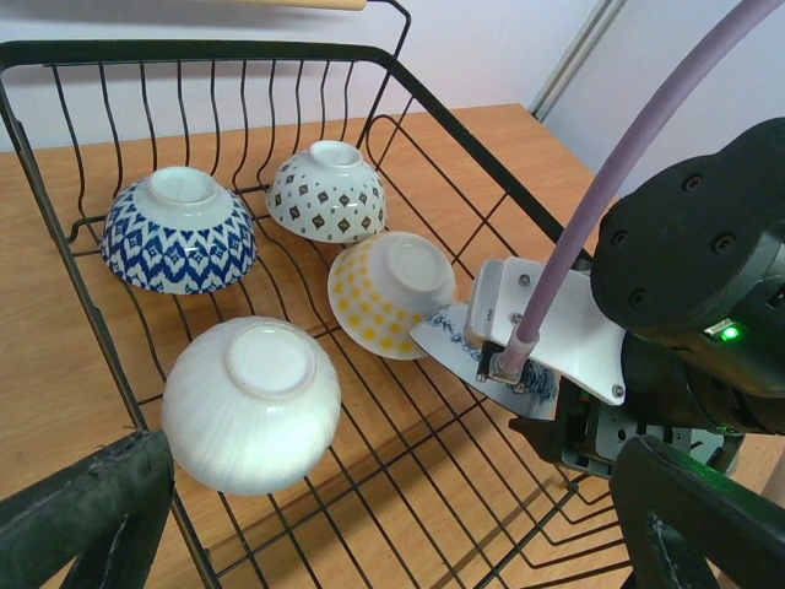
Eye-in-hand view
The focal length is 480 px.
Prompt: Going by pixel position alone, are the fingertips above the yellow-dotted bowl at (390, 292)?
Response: no

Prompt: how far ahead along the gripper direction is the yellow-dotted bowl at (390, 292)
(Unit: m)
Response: 0.257

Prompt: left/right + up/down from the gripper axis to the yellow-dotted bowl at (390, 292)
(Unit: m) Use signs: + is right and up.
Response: [-0.003, -0.089]

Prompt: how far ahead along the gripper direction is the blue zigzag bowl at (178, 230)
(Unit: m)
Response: 0.241

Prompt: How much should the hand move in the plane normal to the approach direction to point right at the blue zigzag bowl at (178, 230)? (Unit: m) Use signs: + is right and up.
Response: [-0.149, -0.034]

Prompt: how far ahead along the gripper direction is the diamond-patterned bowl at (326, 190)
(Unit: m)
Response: 0.329

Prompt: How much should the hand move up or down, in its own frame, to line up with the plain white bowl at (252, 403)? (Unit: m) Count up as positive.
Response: -0.102

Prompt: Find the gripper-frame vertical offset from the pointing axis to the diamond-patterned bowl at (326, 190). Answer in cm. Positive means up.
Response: -2.9

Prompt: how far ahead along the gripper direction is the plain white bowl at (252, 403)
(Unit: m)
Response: 0.142

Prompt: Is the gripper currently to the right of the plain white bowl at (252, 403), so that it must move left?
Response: yes

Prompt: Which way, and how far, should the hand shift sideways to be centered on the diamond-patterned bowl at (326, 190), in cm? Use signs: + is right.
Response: -5.8

